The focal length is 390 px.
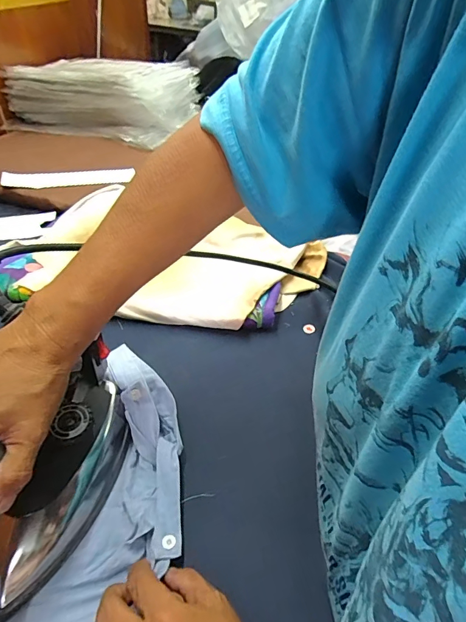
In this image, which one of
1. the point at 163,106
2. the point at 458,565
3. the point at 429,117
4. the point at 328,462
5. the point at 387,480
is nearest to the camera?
the point at 458,565

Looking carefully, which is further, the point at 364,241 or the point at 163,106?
the point at 163,106

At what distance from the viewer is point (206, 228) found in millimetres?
303

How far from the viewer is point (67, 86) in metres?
0.89

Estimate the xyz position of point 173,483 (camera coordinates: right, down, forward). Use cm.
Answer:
(-5.1, 15.1, 33.9)

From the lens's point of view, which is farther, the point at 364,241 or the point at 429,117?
the point at 364,241

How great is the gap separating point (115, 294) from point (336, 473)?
0.660ft

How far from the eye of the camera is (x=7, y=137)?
2.960ft

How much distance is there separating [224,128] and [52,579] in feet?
1.18

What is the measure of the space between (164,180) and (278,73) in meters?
0.10

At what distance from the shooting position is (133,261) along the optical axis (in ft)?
0.92

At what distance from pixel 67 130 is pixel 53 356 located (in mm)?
849

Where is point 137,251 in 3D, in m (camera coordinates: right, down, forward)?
(-0.067, -0.042, 0.280)

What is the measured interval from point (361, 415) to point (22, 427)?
21.0 centimetres

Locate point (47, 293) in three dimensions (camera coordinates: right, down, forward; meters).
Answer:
(-0.128, -0.012, 0.278)

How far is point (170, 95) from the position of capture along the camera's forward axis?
88.3cm

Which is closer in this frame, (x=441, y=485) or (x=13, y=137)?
(x=441, y=485)

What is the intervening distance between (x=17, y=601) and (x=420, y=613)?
28.9cm

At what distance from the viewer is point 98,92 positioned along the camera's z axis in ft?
2.85

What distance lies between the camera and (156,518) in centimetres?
31.8

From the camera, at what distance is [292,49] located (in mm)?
222

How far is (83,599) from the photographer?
29.1 cm

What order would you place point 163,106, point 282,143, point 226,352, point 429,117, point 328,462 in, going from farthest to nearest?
1. point 163,106
2. point 226,352
3. point 328,462
4. point 282,143
5. point 429,117
